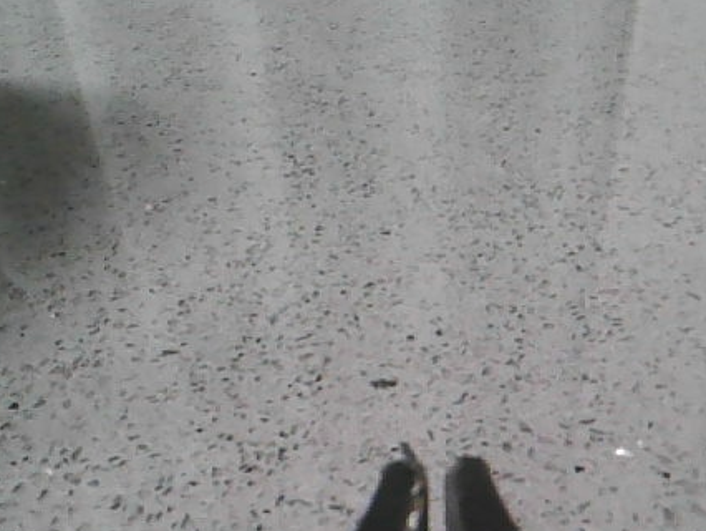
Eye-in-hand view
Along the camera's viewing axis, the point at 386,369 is 8 inches out.
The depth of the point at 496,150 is 11 inches.
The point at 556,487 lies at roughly 6 inches from the camera.
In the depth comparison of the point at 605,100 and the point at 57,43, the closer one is the point at 605,100.
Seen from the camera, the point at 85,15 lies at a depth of 17 inches.
